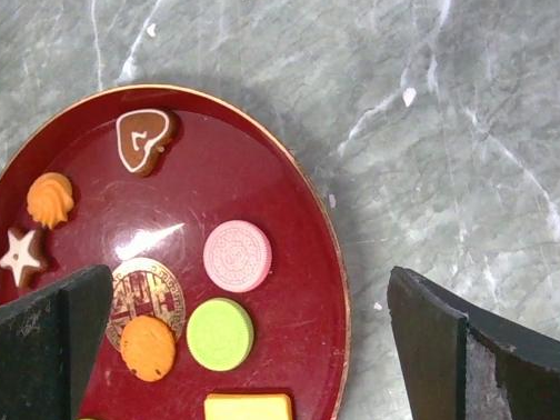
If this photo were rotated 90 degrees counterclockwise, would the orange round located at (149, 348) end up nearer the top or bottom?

bottom

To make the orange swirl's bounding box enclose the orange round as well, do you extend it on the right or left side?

right

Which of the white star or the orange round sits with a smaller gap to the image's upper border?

the white star

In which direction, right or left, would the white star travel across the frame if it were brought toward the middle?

right

